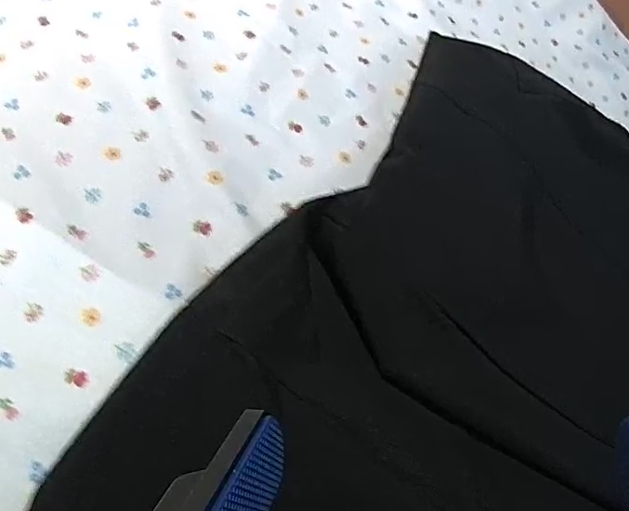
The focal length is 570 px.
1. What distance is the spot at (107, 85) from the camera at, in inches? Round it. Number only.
10
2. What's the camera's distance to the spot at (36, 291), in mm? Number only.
197
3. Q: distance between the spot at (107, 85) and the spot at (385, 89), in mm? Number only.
172
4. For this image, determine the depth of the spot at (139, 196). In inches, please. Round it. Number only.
9
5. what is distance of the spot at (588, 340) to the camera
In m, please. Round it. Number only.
0.28
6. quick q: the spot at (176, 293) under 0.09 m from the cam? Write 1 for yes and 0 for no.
0
